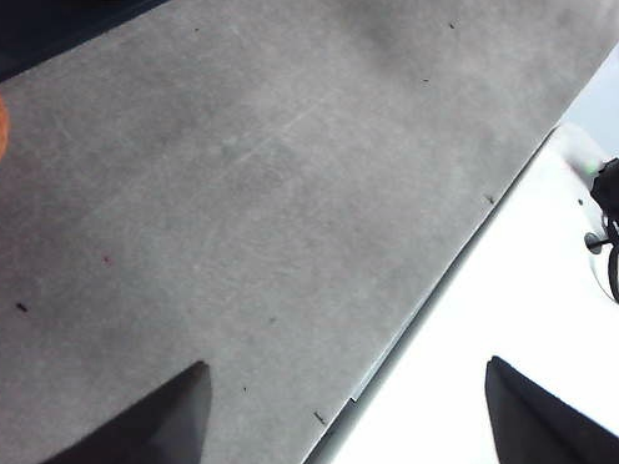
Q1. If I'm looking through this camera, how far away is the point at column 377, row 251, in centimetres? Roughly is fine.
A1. Depth: 37 cm.

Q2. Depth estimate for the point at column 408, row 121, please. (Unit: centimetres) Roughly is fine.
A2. Looks like 42 cm.

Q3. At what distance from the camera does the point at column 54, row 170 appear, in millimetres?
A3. 299 mm.

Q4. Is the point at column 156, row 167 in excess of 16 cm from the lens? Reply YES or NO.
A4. YES

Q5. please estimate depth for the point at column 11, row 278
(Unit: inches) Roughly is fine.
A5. It's 11 in away.

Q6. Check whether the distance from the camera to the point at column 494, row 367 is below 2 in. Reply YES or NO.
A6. NO

